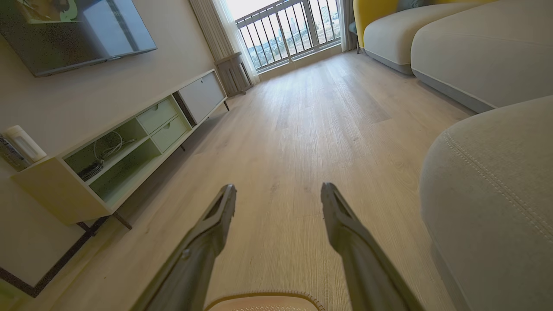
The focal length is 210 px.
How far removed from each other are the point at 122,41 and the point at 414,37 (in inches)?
89.20

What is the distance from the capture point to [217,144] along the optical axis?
1.894 m

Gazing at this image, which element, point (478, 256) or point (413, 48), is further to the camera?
point (413, 48)

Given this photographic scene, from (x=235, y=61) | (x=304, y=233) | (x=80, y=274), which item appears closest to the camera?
(x=304, y=233)

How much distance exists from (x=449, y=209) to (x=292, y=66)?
3.575m

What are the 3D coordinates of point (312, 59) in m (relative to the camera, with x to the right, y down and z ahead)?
(0.586, -1.554, 3.468)

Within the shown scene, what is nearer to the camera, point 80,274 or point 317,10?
point 80,274

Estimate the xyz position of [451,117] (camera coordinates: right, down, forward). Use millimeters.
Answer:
(833, -181, 1002)

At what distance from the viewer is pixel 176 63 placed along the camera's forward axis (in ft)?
8.276

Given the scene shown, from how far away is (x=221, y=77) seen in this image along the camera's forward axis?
11.315ft

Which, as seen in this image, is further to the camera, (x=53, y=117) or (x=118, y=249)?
(x=53, y=117)

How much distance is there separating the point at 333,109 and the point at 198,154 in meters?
1.173

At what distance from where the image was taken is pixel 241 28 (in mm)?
3555

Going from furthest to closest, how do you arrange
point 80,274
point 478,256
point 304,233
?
point 80,274 → point 304,233 → point 478,256

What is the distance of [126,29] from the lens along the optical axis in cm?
185.8

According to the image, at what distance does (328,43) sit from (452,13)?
2.377 m

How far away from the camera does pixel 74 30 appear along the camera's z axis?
142.4 cm

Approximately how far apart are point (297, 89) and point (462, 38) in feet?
5.577

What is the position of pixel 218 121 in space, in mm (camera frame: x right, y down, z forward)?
(-674, -401, 2532)

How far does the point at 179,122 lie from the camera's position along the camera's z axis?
1.794m

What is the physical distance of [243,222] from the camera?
934 millimetres

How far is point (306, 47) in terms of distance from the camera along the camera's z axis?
3.610 meters

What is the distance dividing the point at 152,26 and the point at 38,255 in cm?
229.1
